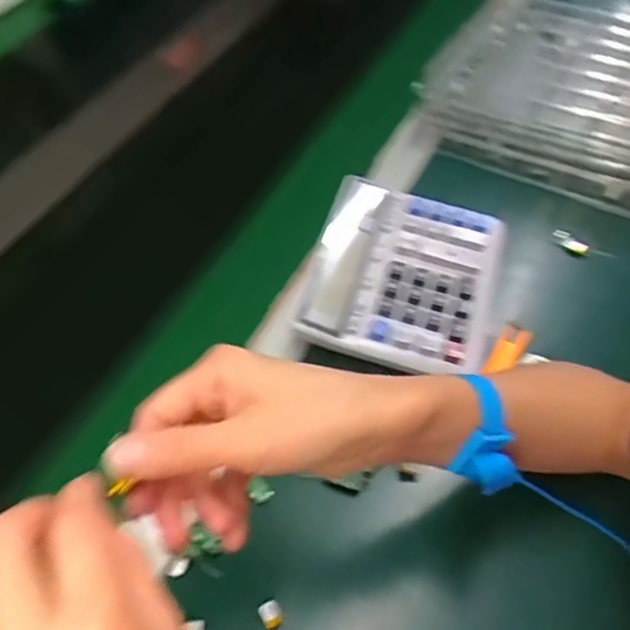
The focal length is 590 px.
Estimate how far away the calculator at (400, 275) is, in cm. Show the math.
Edge pixels: (314, 259), (491, 308)
Actual size ≈ 16.5 cm
Size in the image = √((491 - 314)² + (308 - 259)²) = 184 px
Depth = focal length · actual size / size in the image = 590 · 16.5 / 184 = 52.9 cm
